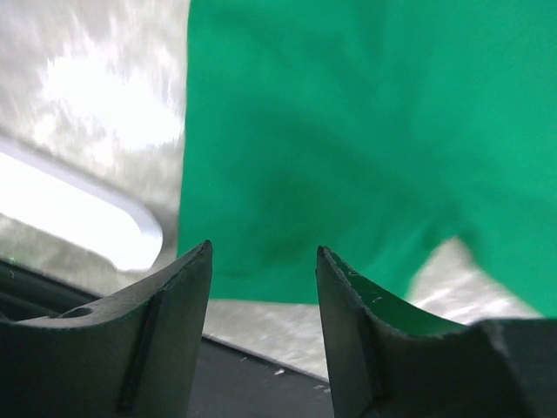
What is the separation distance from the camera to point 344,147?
202 millimetres

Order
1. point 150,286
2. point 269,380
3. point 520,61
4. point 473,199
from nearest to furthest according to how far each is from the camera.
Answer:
point 150,286 < point 520,61 < point 473,199 < point 269,380

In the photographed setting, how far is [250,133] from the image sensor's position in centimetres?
19.2

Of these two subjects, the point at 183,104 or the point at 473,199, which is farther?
the point at 473,199

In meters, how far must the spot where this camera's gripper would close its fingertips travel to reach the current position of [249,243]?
0.071

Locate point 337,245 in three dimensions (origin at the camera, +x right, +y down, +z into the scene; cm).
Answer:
(4.0, 2.3, 22.9)

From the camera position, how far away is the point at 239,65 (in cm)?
17.7

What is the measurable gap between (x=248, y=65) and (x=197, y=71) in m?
0.027

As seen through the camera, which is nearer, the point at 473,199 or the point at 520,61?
the point at 520,61

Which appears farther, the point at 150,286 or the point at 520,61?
the point at 520,61

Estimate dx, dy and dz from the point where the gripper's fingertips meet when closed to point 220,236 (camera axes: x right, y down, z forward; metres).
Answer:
(-0.030, -0.002, 0.065)

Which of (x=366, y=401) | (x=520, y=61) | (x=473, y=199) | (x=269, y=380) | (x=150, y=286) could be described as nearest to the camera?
(x=366, y=401)

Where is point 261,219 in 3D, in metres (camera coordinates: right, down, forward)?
(-0.010, 0.005, 0.214)

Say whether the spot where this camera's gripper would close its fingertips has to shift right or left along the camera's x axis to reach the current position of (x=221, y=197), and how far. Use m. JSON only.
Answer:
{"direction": "left", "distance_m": 0.028}

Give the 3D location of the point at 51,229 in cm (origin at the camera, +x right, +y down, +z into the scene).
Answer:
(-11.8, 1.0, 17.7)

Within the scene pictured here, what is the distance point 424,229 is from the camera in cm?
23.1

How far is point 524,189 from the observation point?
23.1 cm

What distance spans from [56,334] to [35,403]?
1.1cm

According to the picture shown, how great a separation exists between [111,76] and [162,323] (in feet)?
0.459

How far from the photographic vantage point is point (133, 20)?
0.163 m

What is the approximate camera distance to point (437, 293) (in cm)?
26.0

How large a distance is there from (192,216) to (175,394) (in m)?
0.122

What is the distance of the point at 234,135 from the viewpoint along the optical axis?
19.1cm

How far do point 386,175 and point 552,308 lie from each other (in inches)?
8.10

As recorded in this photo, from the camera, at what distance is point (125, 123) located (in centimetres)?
18.1

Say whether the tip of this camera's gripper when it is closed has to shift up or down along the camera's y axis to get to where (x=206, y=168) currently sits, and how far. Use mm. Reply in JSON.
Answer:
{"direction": "up", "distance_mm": 42}

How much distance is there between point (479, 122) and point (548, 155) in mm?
61
